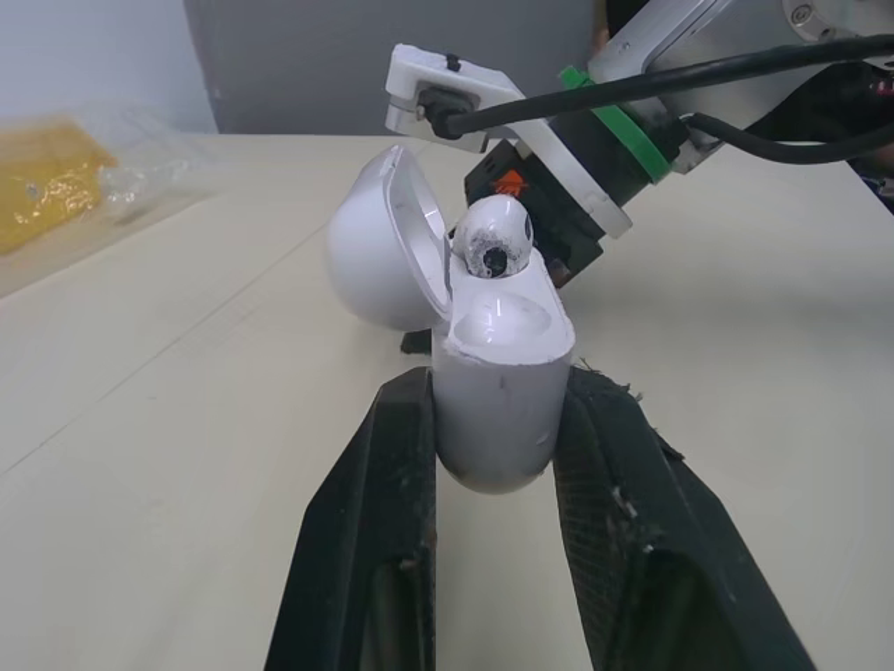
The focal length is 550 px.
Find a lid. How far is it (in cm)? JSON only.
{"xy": [389, 245], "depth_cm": 8.0}
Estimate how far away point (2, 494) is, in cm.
22.3
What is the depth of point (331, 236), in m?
0.083
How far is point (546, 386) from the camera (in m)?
0.076
